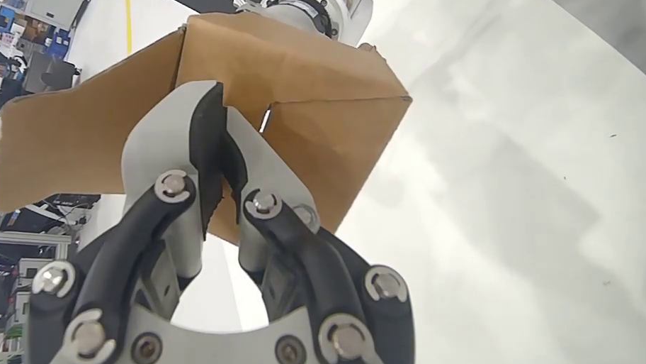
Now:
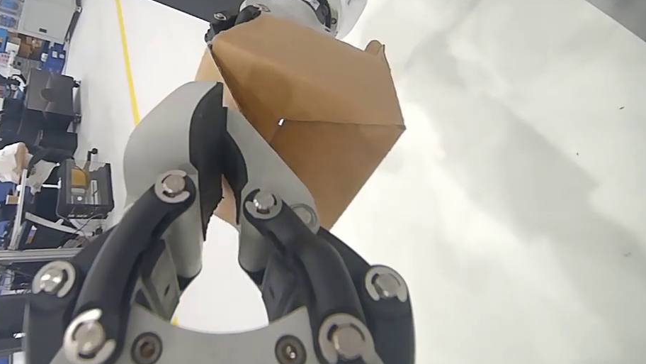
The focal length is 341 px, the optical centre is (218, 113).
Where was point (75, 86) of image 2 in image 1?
[75, 74]
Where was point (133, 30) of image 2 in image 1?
[139, 24]
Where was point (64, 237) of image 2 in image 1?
[47, 222]
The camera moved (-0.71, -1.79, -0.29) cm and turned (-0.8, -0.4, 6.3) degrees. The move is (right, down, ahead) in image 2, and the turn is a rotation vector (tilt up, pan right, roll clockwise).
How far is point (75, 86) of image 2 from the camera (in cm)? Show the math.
Match in image 1: (75, 74)
Lens distortion: small
Without the rotation = (75, 74) rotated by (0.8, 0.4, -6.3) degrees = (74, 85)
Shift in x = 74 - 75 = -1 px, too small to triangulate
Depth ≈ 468.4 cm
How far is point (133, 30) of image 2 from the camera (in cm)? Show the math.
Match in image 1: (139, 24)
Lens distortion: small
Without the rotation = (139, 24) rotated by (0.8, 0.4, -6.3) degrees = (132, 28)
Shift in y = 28 - 30 = -2 px, too small to triangulate
Depth ≈ 330.1 cm
